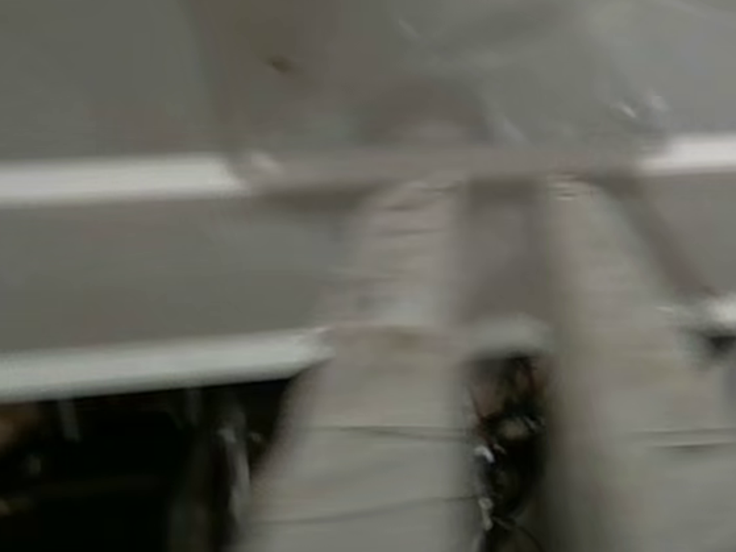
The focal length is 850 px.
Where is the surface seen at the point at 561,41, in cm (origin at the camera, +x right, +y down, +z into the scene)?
(7.1, -8.6, 30.4)

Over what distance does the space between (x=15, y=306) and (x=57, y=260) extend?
0.054 feet

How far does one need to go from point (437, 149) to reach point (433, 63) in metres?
0.04

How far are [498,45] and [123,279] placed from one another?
15.5 cm

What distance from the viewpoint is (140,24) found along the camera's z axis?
0.990 ft

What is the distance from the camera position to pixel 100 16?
30.2 centimetres

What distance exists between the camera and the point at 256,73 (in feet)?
0.95

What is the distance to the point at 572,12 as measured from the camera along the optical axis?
317 mm

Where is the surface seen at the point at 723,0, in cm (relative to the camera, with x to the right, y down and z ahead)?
(14.4, -11.2, 33.2)

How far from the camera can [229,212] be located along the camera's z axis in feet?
0.78

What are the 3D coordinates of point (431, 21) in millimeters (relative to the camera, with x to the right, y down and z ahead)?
(23, -90, 299)

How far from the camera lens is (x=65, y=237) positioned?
22.8 centimetres

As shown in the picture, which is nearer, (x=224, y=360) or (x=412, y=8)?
(x=224, y=360)

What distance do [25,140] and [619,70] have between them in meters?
0.20

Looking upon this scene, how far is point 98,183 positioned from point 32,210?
1.9cm

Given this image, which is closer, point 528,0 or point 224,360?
point 224,360

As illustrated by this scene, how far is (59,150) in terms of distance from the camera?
0.25 meters

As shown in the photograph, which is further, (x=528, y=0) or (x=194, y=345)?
(x=528, y=0)

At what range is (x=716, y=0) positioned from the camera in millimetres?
331

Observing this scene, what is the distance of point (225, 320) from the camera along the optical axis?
218 millimetres
